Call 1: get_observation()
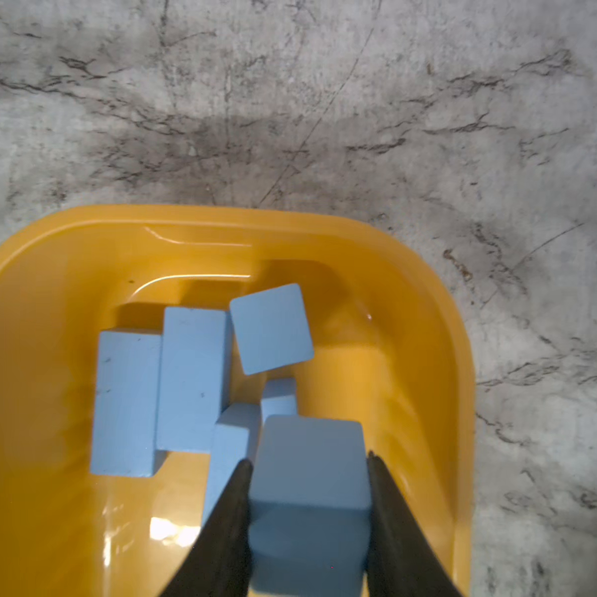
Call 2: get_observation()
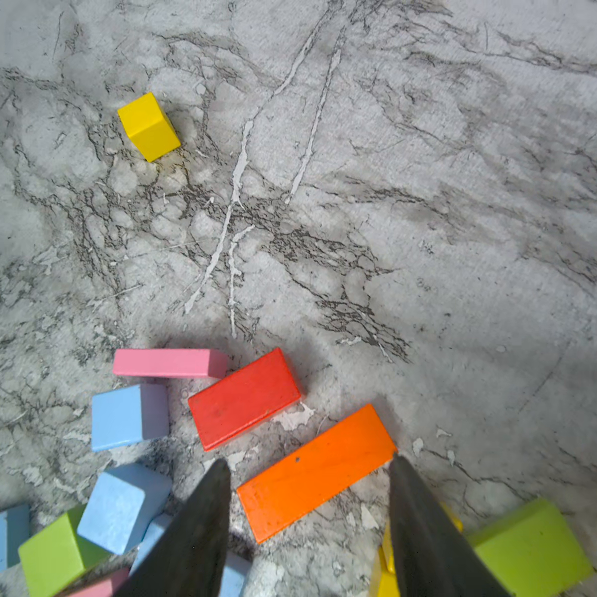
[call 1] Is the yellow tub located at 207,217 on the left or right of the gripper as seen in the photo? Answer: Left.
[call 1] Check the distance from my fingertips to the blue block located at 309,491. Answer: About 0.8 in.
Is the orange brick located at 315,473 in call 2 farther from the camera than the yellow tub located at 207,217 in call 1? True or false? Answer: True.
